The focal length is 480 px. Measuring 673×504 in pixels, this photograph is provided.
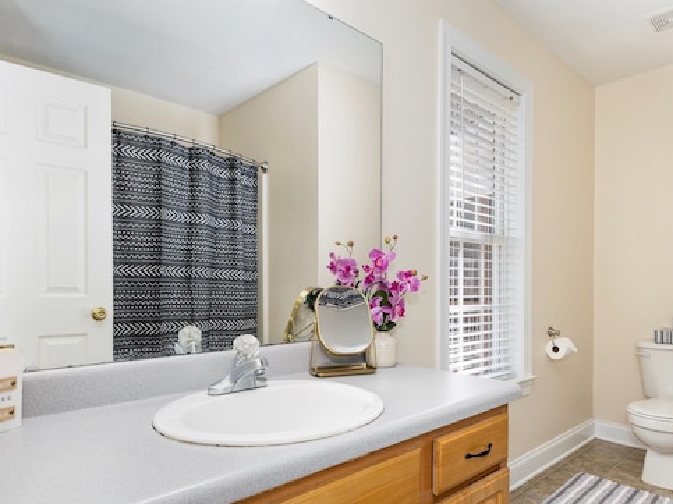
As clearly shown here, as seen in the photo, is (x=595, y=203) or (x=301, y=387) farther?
(x=595, y=203)

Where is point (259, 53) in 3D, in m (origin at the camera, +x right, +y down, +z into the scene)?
(-0.23, -0.60, 1.50)

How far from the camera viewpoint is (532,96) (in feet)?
8.58

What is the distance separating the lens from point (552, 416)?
2740 millimetres

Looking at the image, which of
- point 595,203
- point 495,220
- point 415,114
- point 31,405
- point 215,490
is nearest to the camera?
point 215,490

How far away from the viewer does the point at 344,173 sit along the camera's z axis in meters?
1.65

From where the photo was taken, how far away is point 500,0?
233 centimetres

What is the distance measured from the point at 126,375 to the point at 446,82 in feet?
5.41

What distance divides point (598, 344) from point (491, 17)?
2243 millimetres

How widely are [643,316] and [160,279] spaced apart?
3.01 meters

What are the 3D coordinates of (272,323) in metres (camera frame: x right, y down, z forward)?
(-0.19, 0.22, 1.47)

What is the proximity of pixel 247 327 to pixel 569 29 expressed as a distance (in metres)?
2.38

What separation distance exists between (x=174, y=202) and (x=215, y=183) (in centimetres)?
13

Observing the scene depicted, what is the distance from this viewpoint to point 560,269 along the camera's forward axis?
9.37ft

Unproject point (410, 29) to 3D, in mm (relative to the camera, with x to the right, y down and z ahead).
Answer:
(297, -880, 1913)

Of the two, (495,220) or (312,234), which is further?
(495,220)

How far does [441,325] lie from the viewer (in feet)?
6.48

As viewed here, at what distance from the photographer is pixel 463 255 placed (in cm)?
226

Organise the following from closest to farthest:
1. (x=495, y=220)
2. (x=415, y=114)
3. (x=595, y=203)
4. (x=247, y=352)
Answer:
(x=247, y=352) → (x=415, y=114) → (x=495, y=220) → (x=595, y=203)

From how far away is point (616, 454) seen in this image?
9.29 ft

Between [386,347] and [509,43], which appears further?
[509,43]

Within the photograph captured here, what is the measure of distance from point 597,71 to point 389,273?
2314 mm

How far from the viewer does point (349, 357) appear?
1.53m
